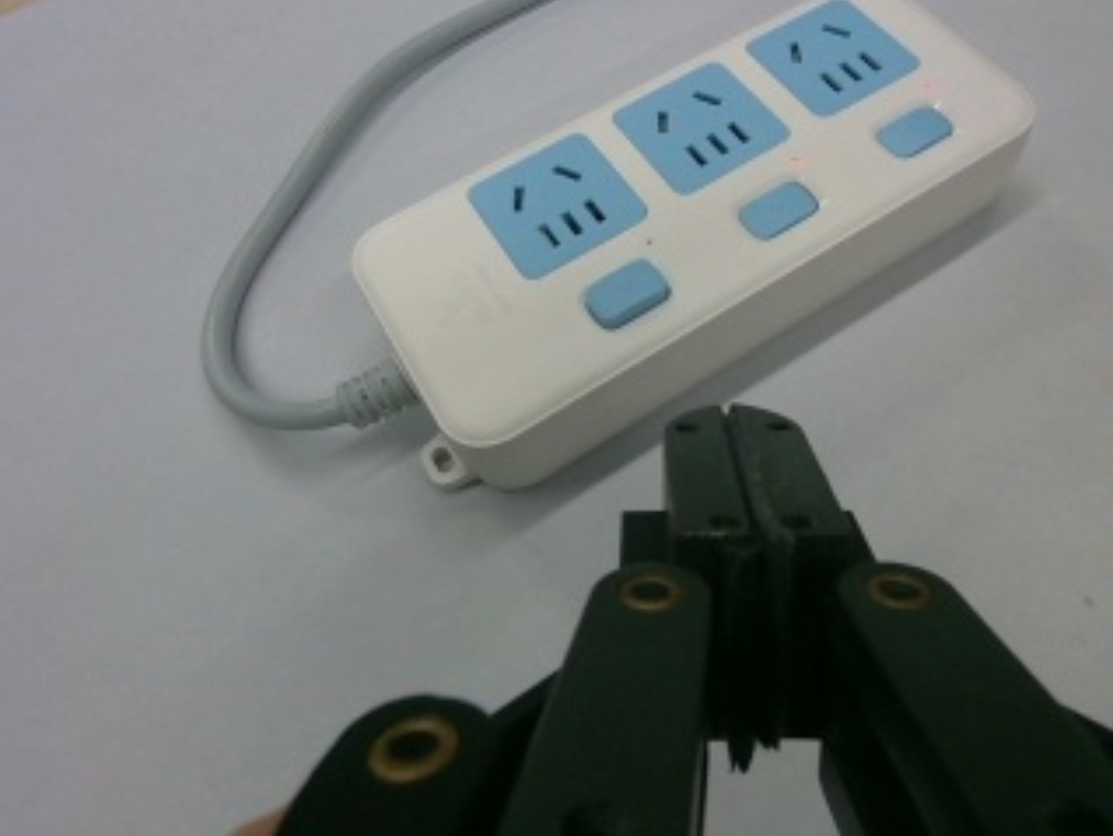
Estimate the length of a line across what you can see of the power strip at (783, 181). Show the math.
Actual size ~ 16.5 cm
Endpoints: (411, 377), (996, 70)
Size in pixels = sqrt((996 - 411)**2 + (377 - 70)**2) = 661 px
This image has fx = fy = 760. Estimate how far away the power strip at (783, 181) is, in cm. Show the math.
Depth = focal length * actual size / size in pixels = 760 * 16.5 / 661 = 19.0 cm
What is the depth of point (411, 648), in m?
0.170
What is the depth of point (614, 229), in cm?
17.9
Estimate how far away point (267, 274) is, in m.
0.217
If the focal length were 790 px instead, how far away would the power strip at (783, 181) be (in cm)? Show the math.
Depth = focal length * actual size / size in pixels = 790 * 16.5 / 661 = 19.7 cm
